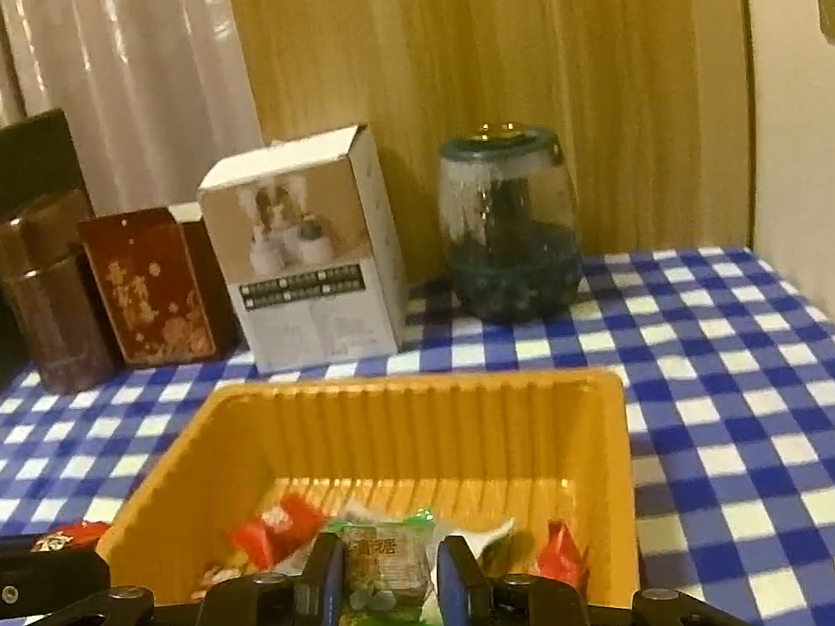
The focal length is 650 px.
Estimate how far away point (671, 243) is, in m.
0.63
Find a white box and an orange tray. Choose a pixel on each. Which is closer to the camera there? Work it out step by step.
White box: pixel (297, 217), depth ≈ 49.6 cm
Orange tray: pixel (532, 447), depth ≈ 38.6 cm
Depths: 38.6 < 49.6
Answer: orange tray
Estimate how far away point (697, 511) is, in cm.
34.1
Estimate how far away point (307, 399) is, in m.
0.42
